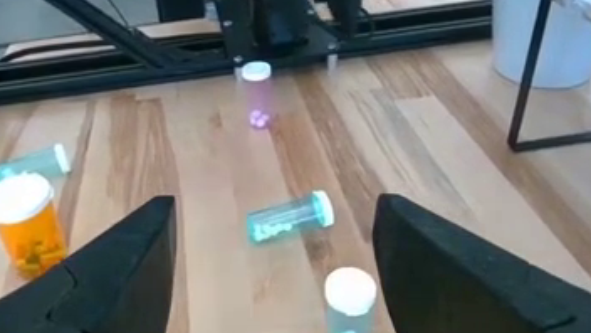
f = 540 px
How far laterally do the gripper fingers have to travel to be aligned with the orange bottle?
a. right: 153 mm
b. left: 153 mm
b. left: 153 mm

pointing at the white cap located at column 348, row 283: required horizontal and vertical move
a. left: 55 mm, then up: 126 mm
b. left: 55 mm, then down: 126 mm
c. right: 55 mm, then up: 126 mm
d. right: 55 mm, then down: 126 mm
d. right: 55 mm, then down: 126 mm

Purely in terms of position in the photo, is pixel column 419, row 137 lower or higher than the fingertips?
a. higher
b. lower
a. higher

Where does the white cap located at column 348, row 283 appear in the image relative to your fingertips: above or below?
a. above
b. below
b. below

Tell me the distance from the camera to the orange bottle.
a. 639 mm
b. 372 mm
b. 372 mm

